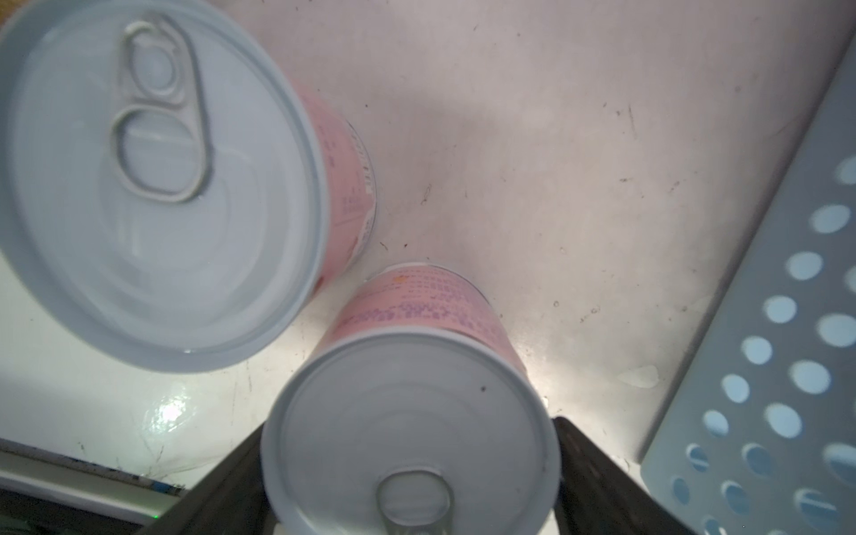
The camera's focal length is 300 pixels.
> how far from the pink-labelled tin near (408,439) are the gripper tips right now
roughly 22 mm
